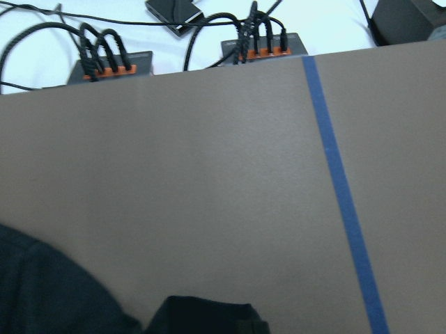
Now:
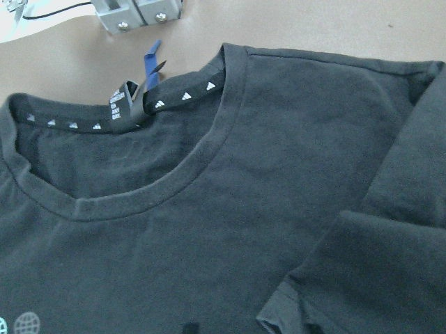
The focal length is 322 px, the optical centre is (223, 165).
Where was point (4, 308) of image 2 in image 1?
out of view
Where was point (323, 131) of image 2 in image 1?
out of view
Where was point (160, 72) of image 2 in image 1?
out of view
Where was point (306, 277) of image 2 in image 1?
out of view
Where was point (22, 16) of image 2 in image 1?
out of view
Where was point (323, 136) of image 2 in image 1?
out of view
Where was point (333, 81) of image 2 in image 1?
out of view
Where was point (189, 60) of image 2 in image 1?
out of view
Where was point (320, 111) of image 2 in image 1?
out of view
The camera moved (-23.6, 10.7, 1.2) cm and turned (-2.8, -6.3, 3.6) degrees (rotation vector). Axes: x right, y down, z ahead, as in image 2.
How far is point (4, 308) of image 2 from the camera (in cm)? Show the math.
Match in image 1: out of view, so can't triangulate
Estimated depth ≈ 20.8 cm
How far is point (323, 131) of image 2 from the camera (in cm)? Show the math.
Match in image 1: out of view, so can't triangulate
Estimated depth ≈ 21.3 cm
